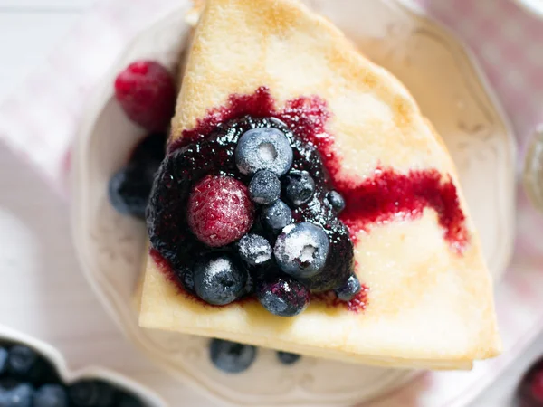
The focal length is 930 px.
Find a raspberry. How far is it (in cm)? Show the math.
Location: (220, 211)
Endpoints: (217, 246), (222, 176)
Span in the image = √((222 - 217)² + (246 - 176)²) = 70 px
True span ≈ 1.9 cm
Depth = focal length × true span / span in the image = 930 × 1.9 / 70 = 25.2 cm
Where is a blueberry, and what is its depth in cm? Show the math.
Location: (263, 151)
Endpoints: (235, 151), (292, 153)
Span in the image = √((292 - 235)² + (153 - 151)²) = 57 px
True span ≈ 1.6 cm
Depth = focal length × true span / span in the image = 930 × 1.6 / 57 = 26.1 cm
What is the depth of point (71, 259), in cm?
33.0
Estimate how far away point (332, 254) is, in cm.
25.9
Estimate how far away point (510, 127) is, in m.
0.33
